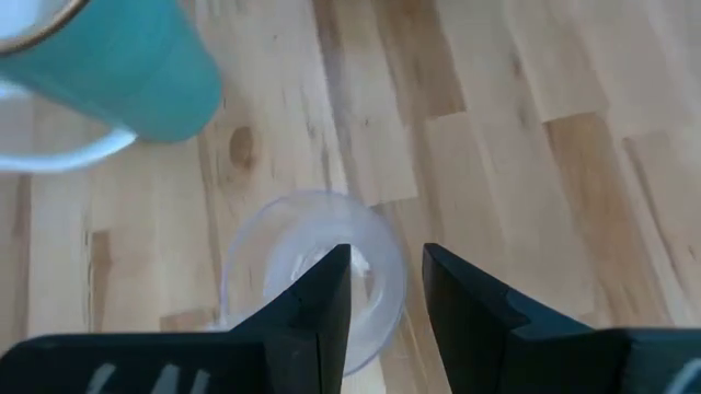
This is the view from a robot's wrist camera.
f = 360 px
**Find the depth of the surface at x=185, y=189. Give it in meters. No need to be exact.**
roughly 0.24 metres

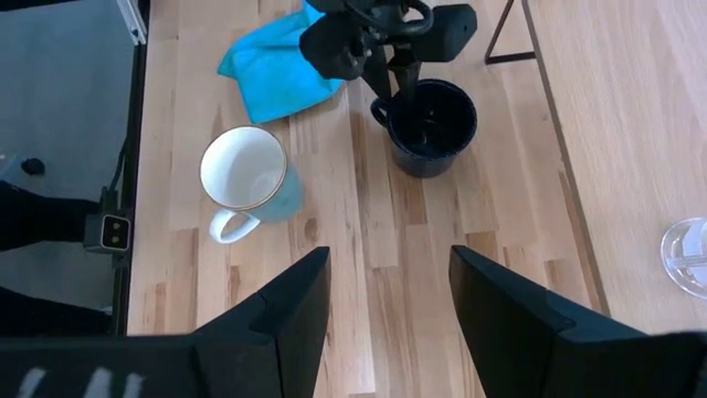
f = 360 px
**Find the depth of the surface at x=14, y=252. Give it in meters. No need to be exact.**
roughly 1.38 metres

